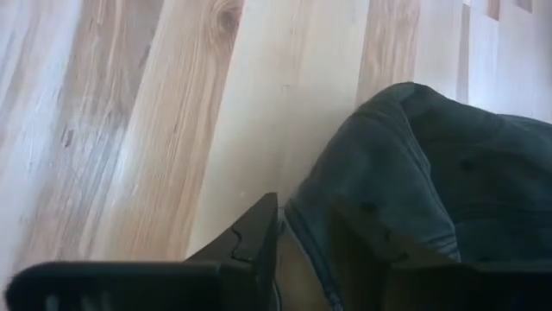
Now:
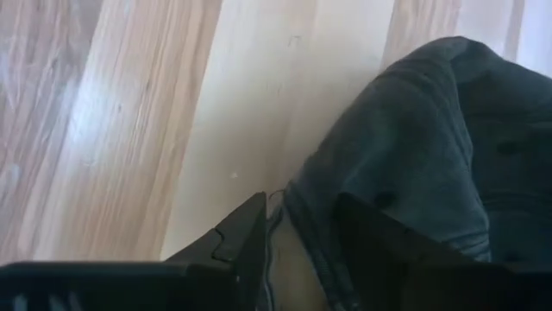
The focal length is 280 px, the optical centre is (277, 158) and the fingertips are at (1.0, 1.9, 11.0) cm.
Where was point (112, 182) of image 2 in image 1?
[148, 202]
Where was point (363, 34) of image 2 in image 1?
[339, 81]
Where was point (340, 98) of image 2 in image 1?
[323, 132]
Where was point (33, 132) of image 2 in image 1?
[92, 165]
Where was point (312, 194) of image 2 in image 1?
[307, 208]
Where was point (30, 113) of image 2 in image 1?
[92, 151]
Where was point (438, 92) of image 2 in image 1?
[394, 124]
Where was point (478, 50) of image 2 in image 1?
[423, 92]
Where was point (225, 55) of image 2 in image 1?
[233, 102]
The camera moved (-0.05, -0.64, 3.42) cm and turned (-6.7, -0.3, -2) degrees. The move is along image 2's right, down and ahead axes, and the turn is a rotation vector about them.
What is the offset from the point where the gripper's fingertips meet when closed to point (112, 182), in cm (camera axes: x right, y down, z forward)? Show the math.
In image 1: (148, 202)
Lens distortion: small
With the camera's turn undone = (148, 202) rotated by (6.7, 0.3, 2) degrees = (150, 164)
Shift in x = 150 - 112 = 38 px
Pixels from centre = 150 - 277 = -127 px
Depth = (focal length × move right - pixels from centre × move ahead) / shift = (280 × (-0.05) - (-127) × 3.42) / 38 = (-14 - (-434.34)) / 38 = 420.34 / 38 = 11.1 cm
Right of the camera = (x - centre x) × depth / focal length = (112 - 277) × 11.1 / 280 = -6.5 cm
Down from the camera = (y - centre y) × depth / focal length = (182 - 158) × 11.1 / 280 = 1.0 cm
Offset = (right, down, depth) - fingertips = (-6.5, 1.0, 11.1) - (1.0, 1.9, 11.0) = (-7.5, -0.9, 0.1) cm
Is that point where the fingertips would close? no
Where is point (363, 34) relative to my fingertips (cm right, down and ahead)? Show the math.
In image 1: (339, 81)
Lens distortion: small
With the camera's turn undone = (339, 81) rotated by (6.7, 0.3, 2) degrees = (346, 47)
Shift in x = 346 - 363 = -17 px
Pixels from centre = 346 - 277 = 69 px
Depth = (focal length × move right - pixels from centre × move ahead) / shift = (280 × (-0.05) - 69 × 3.42) / (-17) = (-14 - 235.98) / (-17) = -249.98 / (-17) = 14.7 cm
Right of the camera = (x - centre x) × depth / focal length = (363 - 277) × 14.7 / 280 = 4.5 cm
Down from the camera = (y - centre y) × depth / focal length = (34 - 158) × 14.7 / 280 = -6.5 cm
Offset = (right, down, depth) - fingertips = (4.5, -6.5, 14.7) - (1.0, 1.9, 11.0) = (3.5, -8.4, 3.7) cm
Is that point where the fingertips would close? no
